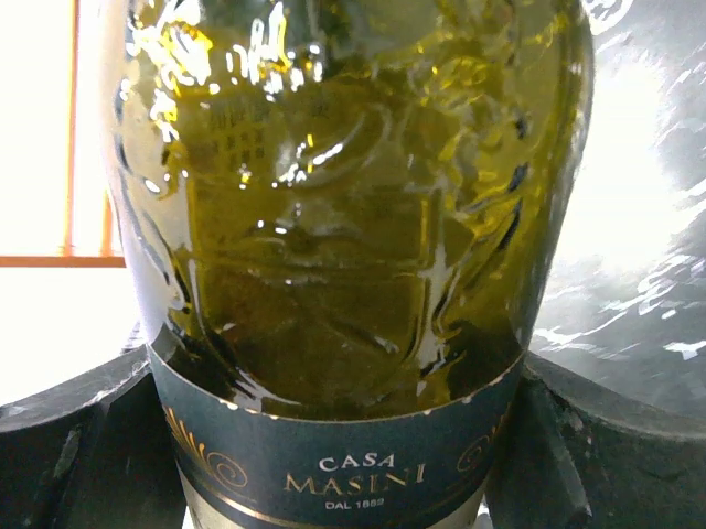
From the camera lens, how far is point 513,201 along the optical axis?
6.6 centimetres

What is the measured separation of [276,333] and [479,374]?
1.28 inches

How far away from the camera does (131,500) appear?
0.089 meters

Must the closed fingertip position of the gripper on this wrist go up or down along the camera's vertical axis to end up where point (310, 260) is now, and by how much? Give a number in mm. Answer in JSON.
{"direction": "up", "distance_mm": 20}

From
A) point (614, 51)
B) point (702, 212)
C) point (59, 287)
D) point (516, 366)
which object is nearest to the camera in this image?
point (516, 366)

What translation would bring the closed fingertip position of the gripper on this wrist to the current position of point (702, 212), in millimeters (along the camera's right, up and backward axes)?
(196, 48, -113)

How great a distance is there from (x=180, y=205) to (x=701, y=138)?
30.0 cm

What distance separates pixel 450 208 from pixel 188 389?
4.7 cm

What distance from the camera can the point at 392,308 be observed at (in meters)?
0.064

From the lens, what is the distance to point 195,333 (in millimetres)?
67

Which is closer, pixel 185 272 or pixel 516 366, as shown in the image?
pixel 185 272

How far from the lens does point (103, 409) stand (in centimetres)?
7.9

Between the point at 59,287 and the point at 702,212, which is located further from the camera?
the point at 59,287

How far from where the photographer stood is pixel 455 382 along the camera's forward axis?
0.072m

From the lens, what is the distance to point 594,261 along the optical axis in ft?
0.981

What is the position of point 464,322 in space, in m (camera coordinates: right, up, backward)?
(0.016, -0.008, -0.069)

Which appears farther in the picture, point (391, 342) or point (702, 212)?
point (702, 212)

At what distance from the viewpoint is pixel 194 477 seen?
8.4cm

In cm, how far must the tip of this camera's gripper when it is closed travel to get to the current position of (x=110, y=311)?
55.8

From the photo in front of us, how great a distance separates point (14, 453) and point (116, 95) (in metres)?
0.048

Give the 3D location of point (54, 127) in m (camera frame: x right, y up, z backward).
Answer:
(-0.307, 0.141, -0.483)

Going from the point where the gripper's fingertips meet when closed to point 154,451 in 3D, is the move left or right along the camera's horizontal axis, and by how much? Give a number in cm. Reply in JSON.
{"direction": "left", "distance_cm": 3.7}

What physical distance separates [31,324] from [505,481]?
0.605 metres

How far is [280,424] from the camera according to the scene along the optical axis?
6.7 centimetres

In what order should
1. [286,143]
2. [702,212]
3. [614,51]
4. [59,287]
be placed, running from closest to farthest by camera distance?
[286,143] < [702,212] < [614,51] < [59,287]

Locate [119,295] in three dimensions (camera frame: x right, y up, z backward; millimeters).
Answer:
(-307, -41, -620)

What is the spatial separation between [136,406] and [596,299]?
284mm
